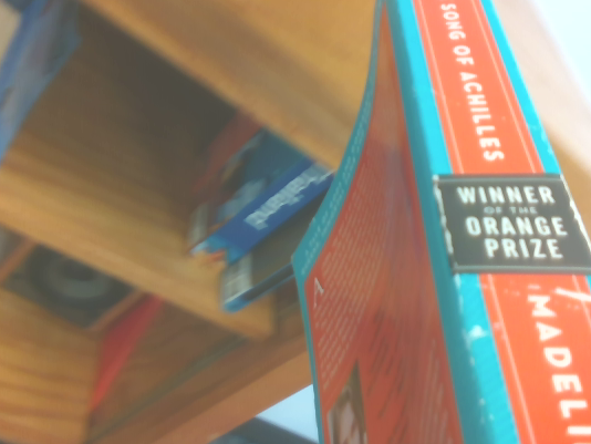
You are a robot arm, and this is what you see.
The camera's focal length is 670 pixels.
The photo places the point at <115, 57> at a depth of 64.8 centimeters.
The photo places the point at <178, 152> at a depth of 64.6 centimeters.
The photo places the point at <216, 410> at a depth of 63.0 centimeters.
